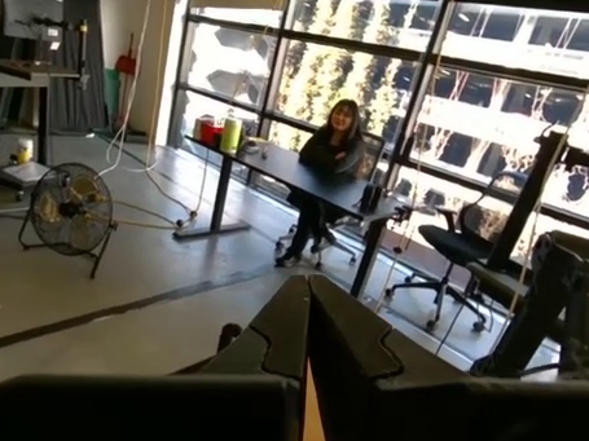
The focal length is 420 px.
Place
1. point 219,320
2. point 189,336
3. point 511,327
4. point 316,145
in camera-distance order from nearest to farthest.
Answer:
1. point 511,327
2. point 189,336
3. point 219,320
4. point 316,145

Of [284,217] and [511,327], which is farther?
[284,217]

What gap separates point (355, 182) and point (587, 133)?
5.501 ft

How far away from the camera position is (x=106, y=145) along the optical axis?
4934 mm

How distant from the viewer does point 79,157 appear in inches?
171.18

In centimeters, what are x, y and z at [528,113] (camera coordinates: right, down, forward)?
(170.9, -78.6, 316.6)

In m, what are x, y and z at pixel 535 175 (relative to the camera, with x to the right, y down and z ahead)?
(0.621, -0.117, 1.122)

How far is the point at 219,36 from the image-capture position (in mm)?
4918

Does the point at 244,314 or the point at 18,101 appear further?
the point at 18,101

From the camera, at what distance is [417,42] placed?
141.29 inches

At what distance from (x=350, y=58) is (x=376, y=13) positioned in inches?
17.13

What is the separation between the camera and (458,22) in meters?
3.35

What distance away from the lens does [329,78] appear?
4.15 m

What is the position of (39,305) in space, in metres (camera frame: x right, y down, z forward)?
(-1.270, 0.426, 1.988)

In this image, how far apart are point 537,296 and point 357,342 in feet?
2.10

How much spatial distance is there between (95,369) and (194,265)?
1.19 meters

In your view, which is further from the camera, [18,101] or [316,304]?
[18,101]

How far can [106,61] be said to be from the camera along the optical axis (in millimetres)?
4810

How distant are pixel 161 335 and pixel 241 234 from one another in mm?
1594

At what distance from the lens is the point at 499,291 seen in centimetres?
113.1

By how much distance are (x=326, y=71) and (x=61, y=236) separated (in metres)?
2.91

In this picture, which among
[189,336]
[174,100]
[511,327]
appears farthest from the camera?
[174,100]

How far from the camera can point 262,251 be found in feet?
11.09
